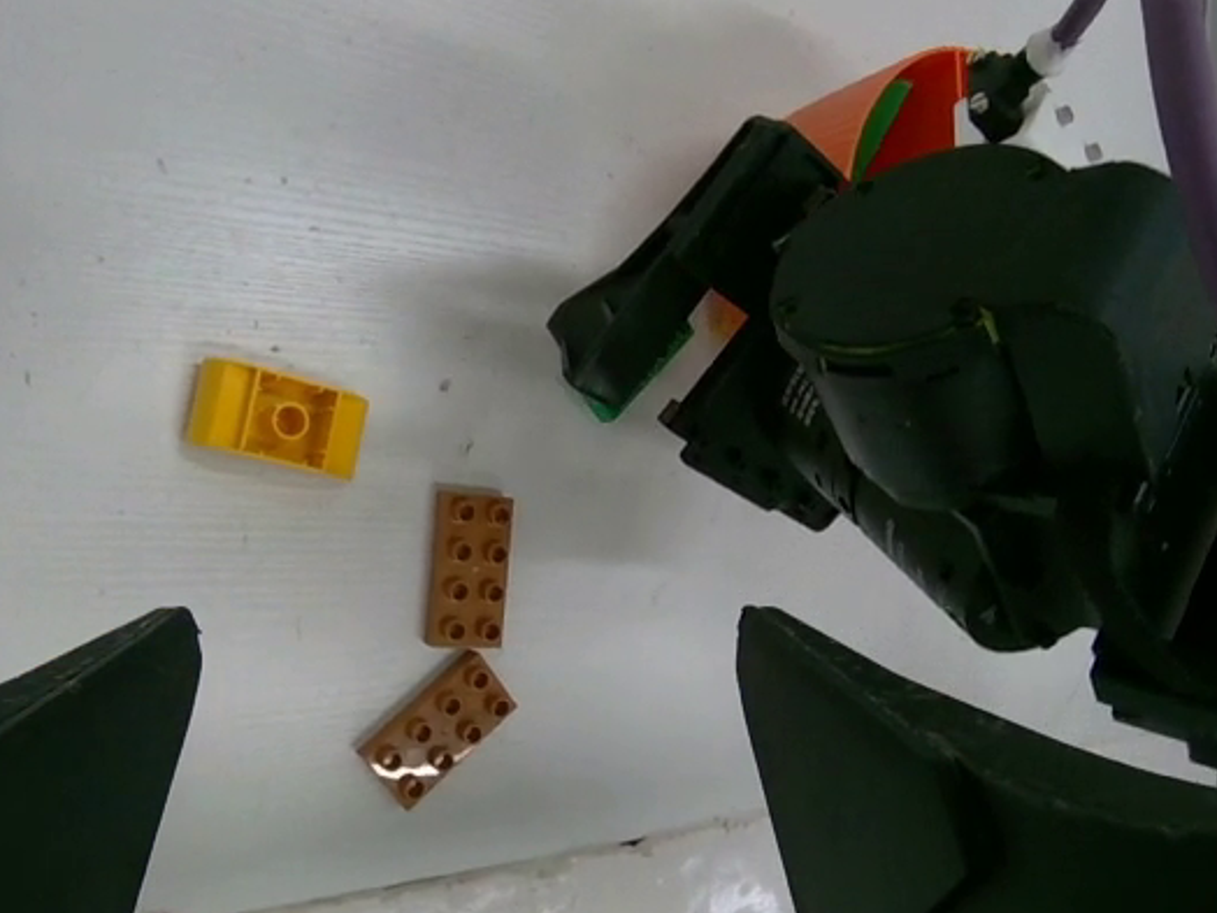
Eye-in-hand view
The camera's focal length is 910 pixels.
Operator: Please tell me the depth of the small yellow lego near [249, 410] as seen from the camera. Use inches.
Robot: 12.4 in or so.
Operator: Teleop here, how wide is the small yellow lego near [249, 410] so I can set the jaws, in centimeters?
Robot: Something like 3.1 cm.
